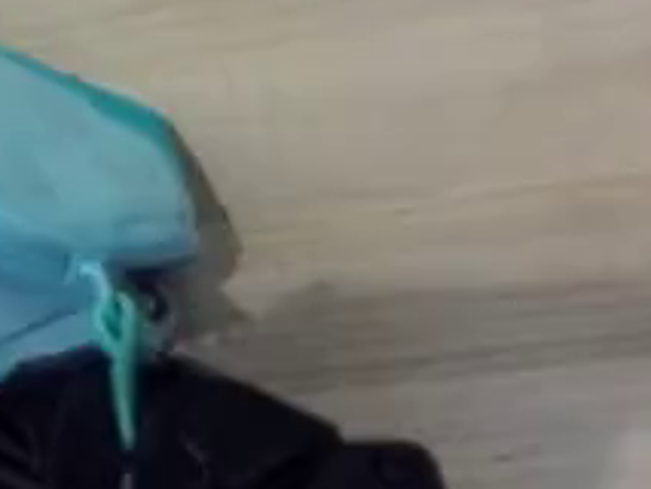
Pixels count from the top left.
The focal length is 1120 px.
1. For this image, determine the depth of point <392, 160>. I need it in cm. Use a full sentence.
Point <392, 160> is at a depth of 29.8 cm.
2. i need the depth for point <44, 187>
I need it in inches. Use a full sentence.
Point <44, 187> appears at a camera distance of 8.7 in.
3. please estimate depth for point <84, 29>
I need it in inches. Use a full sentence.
In this image, the depth of point <84, 29> is roughly 11.8 in.
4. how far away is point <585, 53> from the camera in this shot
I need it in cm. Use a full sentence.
From the viewpoint of this photo, point <585, 53> is 30.4 cm away.
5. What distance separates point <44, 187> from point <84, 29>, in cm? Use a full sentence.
Point <44, 187> and point <84, 29> sit about 9.2 cm from each other.
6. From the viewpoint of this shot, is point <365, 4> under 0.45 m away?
Yep.
